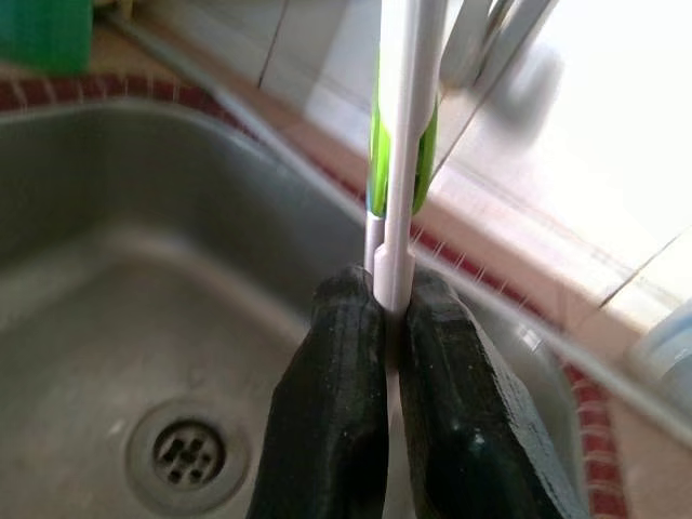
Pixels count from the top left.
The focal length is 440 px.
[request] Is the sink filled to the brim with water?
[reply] No, the sink is not full of water.
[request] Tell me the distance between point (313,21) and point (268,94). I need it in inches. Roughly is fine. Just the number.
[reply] 3
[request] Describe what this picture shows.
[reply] A black two-fingered gripper holds a slim white and green item upright over a metal sink with a tiled edge.
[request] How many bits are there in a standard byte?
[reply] Eight bits
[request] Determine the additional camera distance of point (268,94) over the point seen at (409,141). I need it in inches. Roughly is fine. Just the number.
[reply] 13
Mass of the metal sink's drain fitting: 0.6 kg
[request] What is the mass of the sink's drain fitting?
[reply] 0.6 kg
